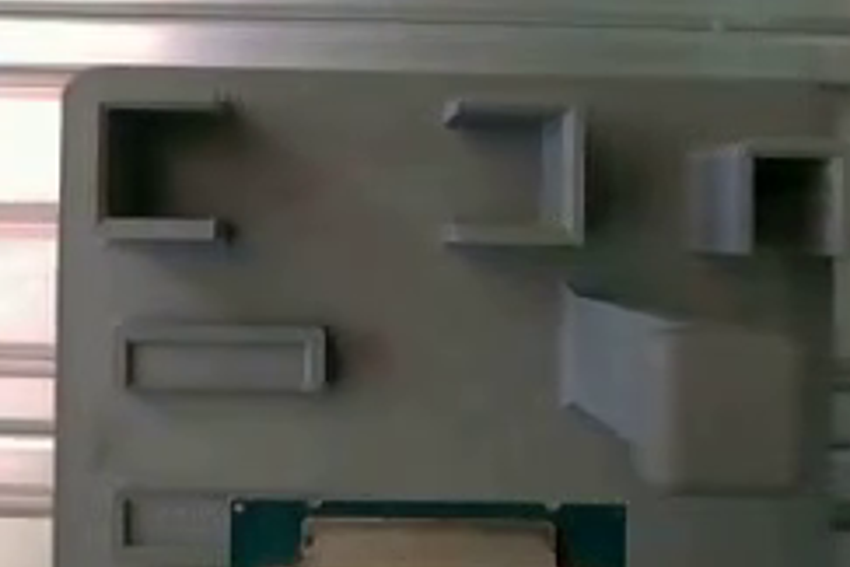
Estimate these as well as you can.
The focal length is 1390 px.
will need to grip the grey recessed plastic block at (764, 194), how wide is it
In centimetres, please. Answer: 4.1
From this vantage point, how far off is the grey recessed plastic block at (764, 194) in centimetres? Answer: 38.3
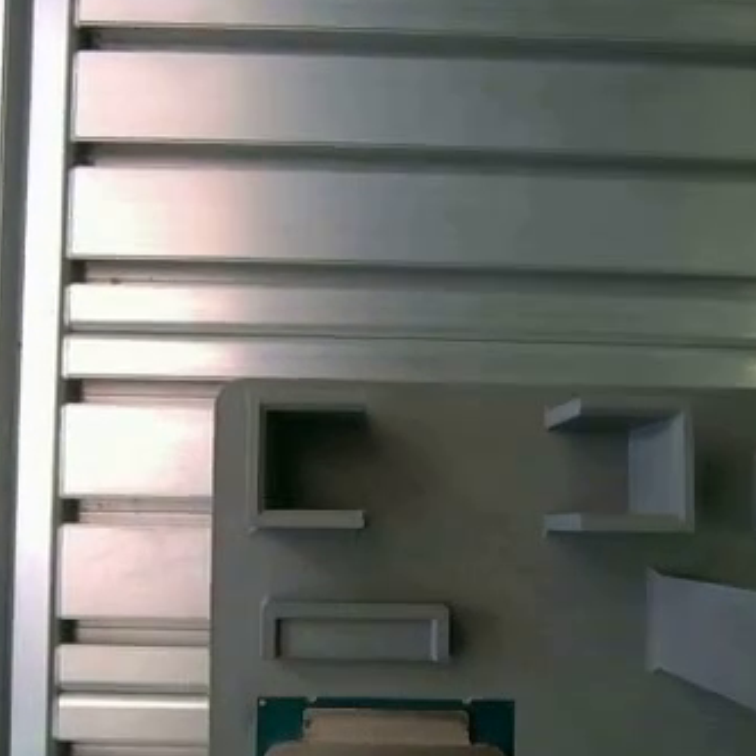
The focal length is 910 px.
From this vantage point, how far off is the grey recessed plastic block at (301, 631) in centimetres? Answer: 28.4
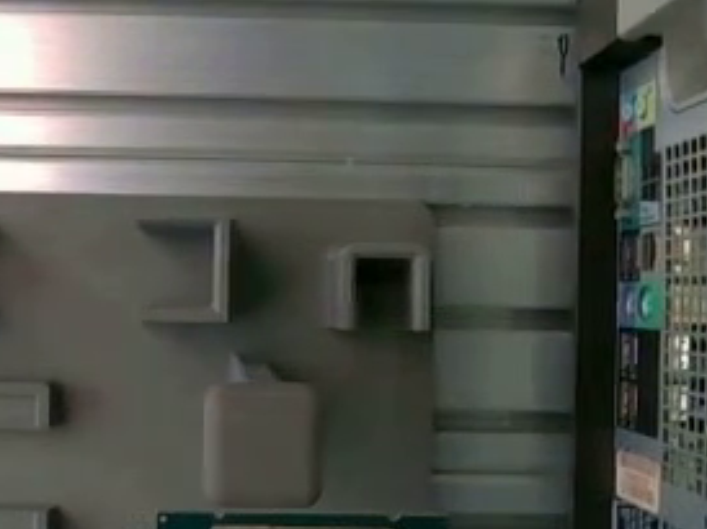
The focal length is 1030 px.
From this vantage point, how far off is the grey plastic block at (380, 285) in centimetres? Answer: 38.2
